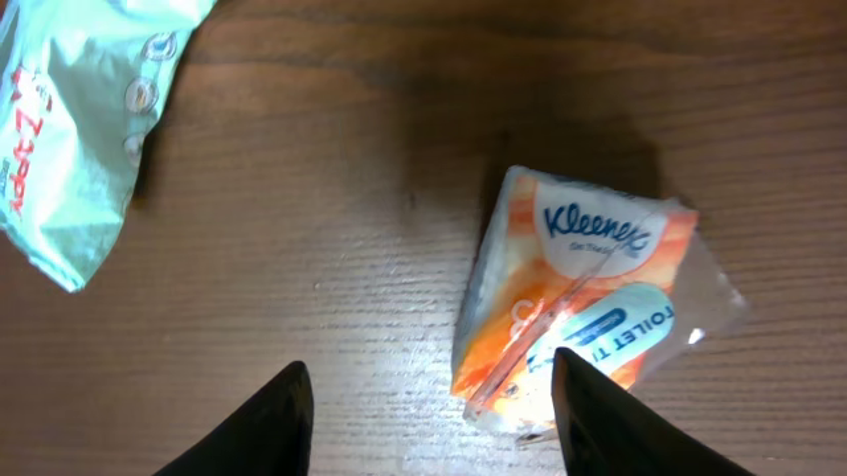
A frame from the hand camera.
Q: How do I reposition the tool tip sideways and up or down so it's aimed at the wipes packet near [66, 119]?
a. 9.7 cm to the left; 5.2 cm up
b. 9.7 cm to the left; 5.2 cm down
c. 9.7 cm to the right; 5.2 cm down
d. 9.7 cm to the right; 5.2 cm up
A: a.
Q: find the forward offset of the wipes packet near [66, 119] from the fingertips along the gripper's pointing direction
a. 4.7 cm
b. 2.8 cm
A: a.
